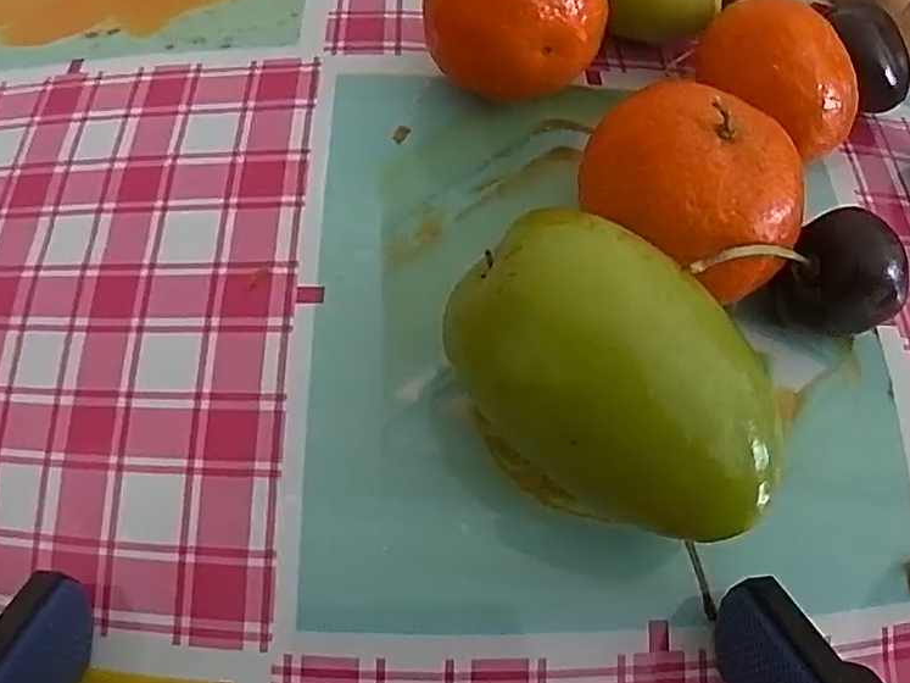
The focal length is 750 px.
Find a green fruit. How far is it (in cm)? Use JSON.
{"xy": [590, 351], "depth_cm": 9.4}
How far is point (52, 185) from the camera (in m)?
0.146
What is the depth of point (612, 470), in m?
0.097
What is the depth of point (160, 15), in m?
0.168
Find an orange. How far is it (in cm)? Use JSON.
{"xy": [515, 10], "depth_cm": 12.8}
